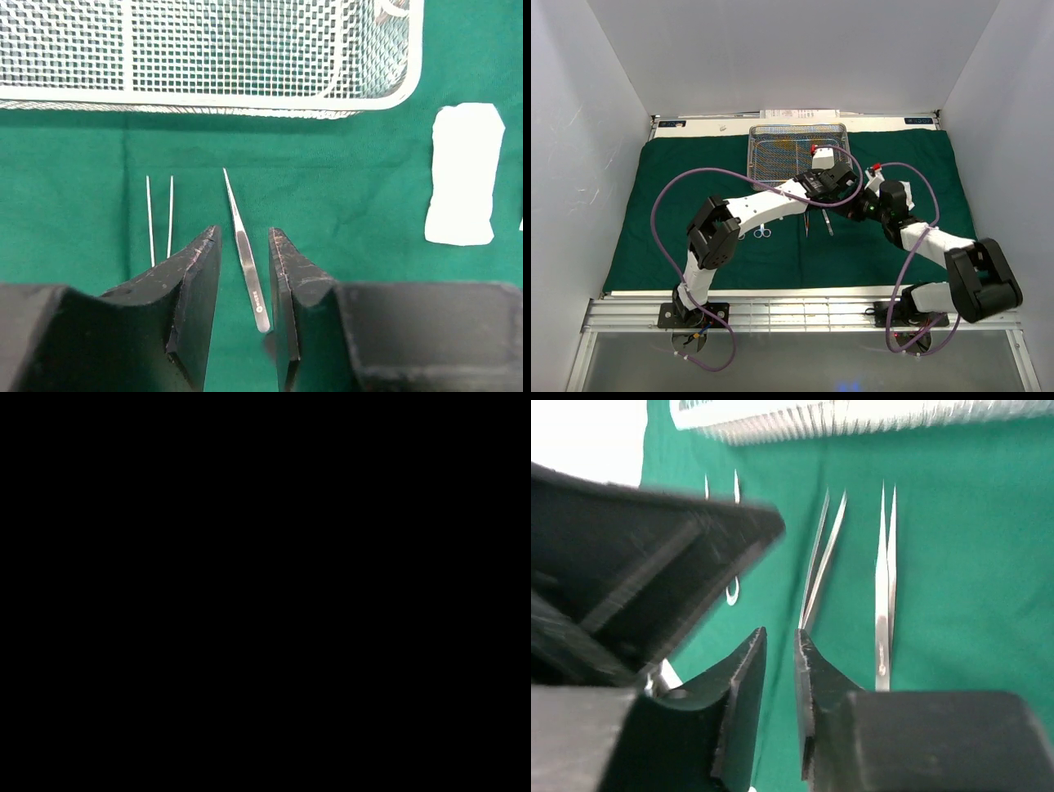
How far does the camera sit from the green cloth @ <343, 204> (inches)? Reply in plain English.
Its depth is about 10.2 in.
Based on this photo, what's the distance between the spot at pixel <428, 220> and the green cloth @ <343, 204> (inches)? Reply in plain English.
About 3.0 in.
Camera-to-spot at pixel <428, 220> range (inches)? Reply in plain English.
10.5 in or so.
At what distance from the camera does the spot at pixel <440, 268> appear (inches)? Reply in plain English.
That's 10.8 in.
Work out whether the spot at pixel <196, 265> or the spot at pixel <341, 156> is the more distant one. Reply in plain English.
Looks like the spot at pixel <341, 156>.
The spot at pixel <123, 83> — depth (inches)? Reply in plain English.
Around 9.0 in.
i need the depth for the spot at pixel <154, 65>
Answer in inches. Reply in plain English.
The depth is 9.1 in.
